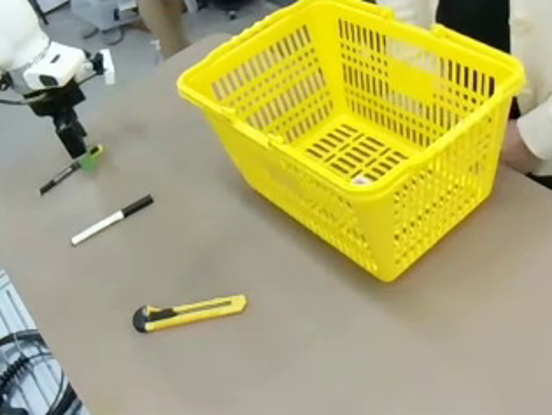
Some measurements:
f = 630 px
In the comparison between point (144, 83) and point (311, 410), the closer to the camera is point (311, 410).
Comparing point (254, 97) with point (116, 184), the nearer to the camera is point (254, 97).
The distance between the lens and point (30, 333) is 98.8 centimetres.
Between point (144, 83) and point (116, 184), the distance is 28.5 centimetres.
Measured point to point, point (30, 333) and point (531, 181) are 81.0 centimetres apart.
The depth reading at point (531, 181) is 82.1 centimetres.
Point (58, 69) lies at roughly 88.9 centimetres from the camera.
